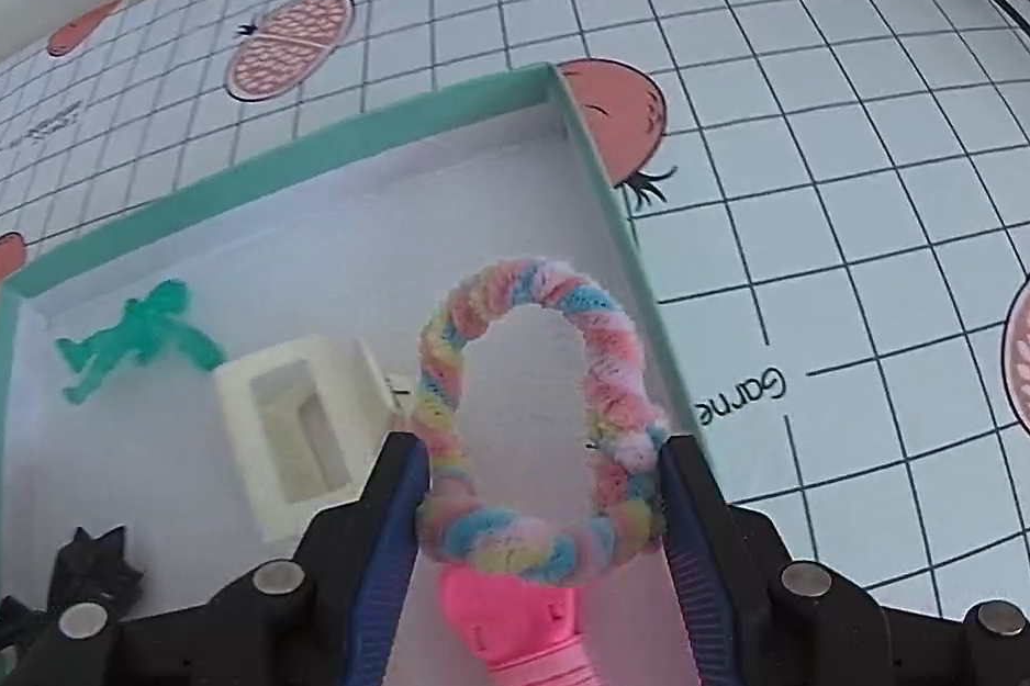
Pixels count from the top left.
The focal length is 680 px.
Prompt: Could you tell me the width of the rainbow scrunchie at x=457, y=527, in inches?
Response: Around 1.9 inches, I'd say.

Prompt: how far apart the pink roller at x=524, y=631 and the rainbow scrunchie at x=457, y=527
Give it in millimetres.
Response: I get 36 millimetres.

